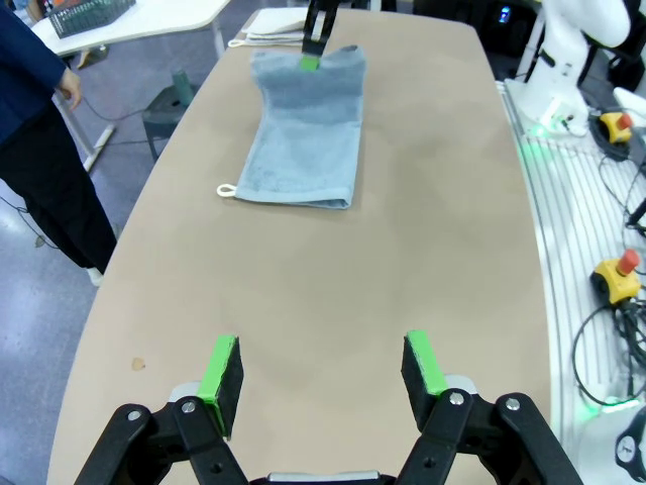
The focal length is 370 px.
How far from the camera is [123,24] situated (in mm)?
926

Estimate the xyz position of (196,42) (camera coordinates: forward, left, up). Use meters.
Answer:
(2.468, 0.993, 1.632)

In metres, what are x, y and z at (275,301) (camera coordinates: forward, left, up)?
(0.428, 0.055, -0.062)

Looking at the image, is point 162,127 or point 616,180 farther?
point 162,127

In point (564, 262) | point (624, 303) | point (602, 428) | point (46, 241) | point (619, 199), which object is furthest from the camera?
point (46, 241)

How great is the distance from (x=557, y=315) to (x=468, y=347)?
29.1cm

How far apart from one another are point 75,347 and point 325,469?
1.432 m

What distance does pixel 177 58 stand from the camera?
2.359 m

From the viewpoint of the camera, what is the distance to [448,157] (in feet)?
1.776

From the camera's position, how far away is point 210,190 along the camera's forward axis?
0.520 m

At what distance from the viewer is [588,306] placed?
0.550m

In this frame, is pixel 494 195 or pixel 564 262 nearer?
pixel 494 195

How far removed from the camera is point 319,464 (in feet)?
1.092

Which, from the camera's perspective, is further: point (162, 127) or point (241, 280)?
point (162, 127)

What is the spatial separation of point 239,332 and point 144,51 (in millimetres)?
3044

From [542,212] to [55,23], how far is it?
169.6 centimetres

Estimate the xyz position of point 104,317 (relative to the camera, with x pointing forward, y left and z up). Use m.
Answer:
(0.419, 0.287, -0.090)

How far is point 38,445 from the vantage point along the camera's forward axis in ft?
3.423

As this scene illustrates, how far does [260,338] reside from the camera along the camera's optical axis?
0.405 m

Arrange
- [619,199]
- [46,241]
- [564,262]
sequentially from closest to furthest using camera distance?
[564,262] < [619,199] < [46,241]

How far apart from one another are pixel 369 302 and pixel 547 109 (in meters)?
0.714

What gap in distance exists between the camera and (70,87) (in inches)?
28.23

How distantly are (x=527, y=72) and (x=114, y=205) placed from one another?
2.424m
